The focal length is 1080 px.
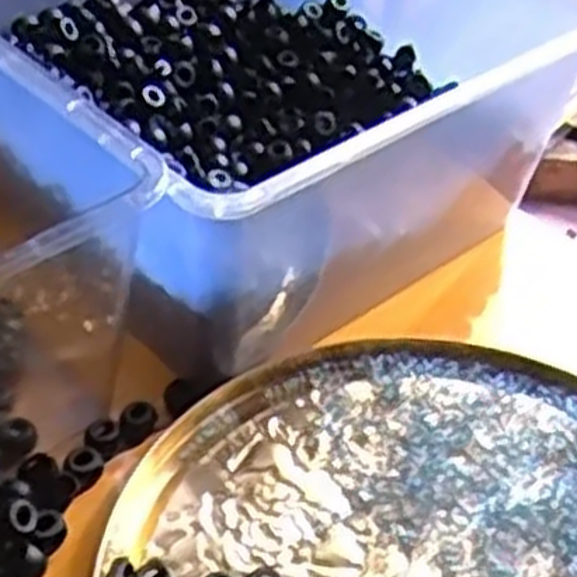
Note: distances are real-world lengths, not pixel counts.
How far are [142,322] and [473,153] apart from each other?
0.203 meters

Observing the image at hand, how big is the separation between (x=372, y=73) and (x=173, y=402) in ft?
0.915

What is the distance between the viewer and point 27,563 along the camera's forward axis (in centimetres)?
44.3

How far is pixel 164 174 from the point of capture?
0.427m

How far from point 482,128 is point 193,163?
0.552 ft

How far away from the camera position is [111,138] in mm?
445

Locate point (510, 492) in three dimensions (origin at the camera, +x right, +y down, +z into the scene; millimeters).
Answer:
(101, 93, 495)

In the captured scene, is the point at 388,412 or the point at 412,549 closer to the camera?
the point at 412,549

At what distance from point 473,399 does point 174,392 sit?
0.486ft

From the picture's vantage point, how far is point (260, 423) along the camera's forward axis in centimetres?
52.4

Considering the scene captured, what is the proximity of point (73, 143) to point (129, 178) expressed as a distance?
44mm

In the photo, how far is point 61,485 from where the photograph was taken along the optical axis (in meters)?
0.471

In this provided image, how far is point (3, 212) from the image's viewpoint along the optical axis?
59.7 centimetres

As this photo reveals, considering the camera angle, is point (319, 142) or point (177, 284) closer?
point (177, 284)

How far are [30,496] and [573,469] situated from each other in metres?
0.246

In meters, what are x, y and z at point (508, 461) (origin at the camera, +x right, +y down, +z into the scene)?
(0.104, 0.081, 0.510)

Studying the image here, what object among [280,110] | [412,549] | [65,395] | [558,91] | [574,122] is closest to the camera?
[412,549]

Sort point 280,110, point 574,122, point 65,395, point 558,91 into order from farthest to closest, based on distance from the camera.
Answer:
point 574,122
point 280,110
point 558,91
point 65,395

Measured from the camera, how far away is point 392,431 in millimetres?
520

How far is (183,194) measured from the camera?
423 mm

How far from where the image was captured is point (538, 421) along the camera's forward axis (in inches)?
20.89

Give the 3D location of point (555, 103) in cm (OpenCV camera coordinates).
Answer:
(15.0, -10.4, 60.5)

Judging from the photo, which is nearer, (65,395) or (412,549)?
(412,549)
